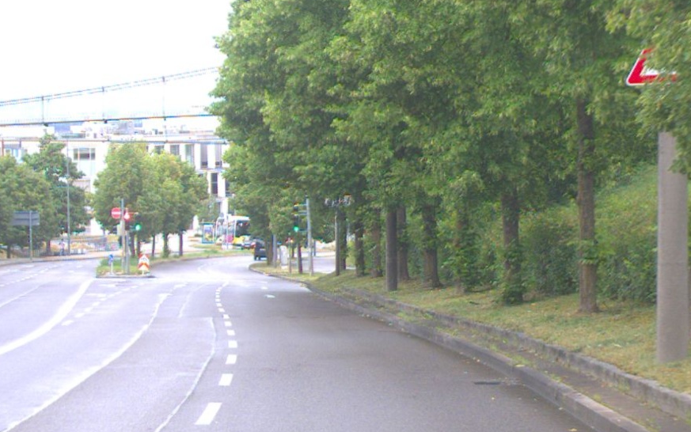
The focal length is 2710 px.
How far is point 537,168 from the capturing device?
44.6m

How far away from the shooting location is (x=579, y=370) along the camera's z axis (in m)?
29.3

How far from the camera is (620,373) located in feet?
87.8

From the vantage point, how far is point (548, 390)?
92.4 feet

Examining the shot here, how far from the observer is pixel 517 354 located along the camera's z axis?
3431 cm

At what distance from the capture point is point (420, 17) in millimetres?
35938

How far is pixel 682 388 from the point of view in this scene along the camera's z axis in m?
22.4

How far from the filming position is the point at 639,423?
21256 mm
